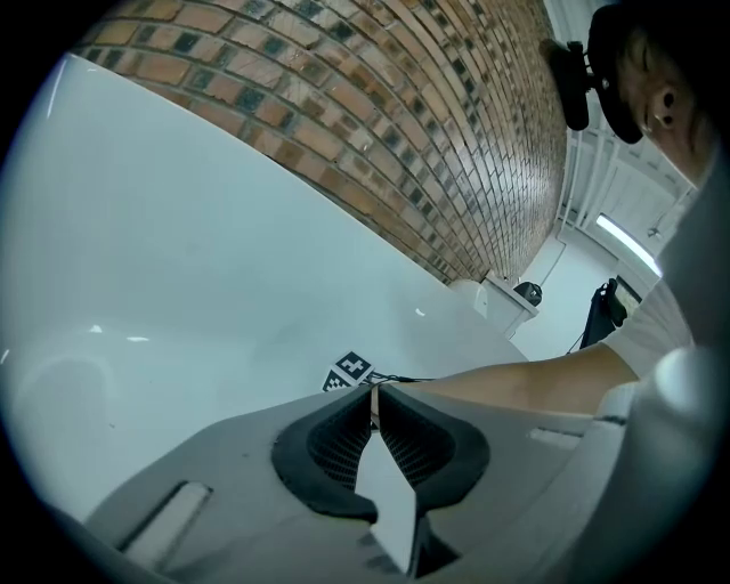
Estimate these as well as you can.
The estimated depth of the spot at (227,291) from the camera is two hundred ninety-one millimetres.
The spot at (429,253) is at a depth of seven hundred seventeen millimetres.
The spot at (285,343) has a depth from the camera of four hundred eight millimetres.
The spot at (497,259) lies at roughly one thousand one hundred ninety-eight millimetres from the camera.
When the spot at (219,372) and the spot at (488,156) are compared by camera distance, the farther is the spot at (488,156).
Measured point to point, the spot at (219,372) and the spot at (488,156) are one thousand ninety-seven millimetres apart.
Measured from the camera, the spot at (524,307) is one thousand one millimetres away.
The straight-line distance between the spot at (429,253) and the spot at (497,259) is nine hundred twenty-six millimetres.
